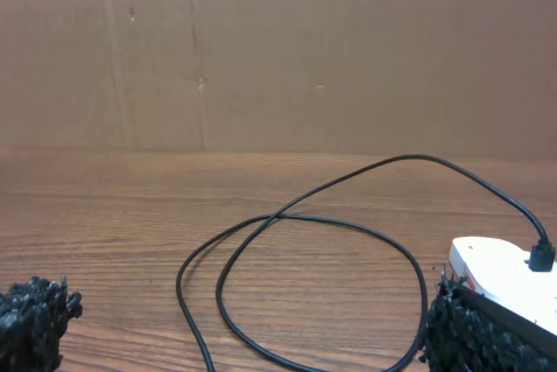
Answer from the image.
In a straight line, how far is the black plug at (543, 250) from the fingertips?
Approx. 28.1 centimeters.
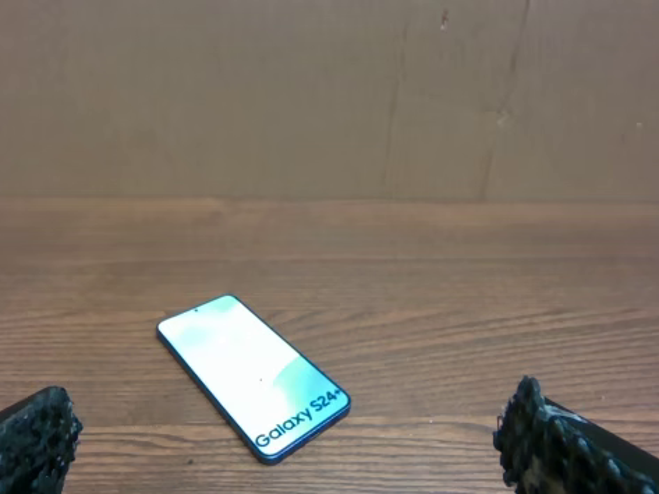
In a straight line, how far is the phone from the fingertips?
Approx. 22.0 centimeters.
